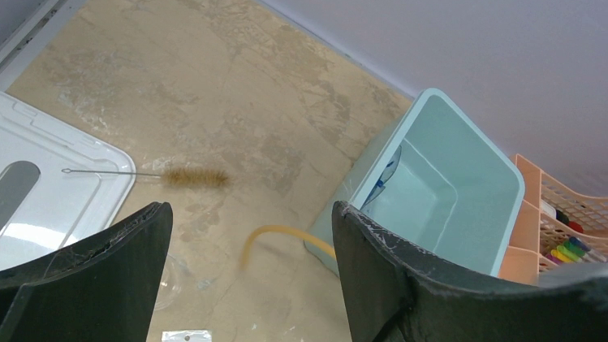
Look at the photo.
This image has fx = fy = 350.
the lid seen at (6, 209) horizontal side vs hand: left
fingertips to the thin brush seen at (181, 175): 343 millimetres
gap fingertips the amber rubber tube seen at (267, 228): 356 millimetres
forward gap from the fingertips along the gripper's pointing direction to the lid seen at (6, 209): 124 millimetres
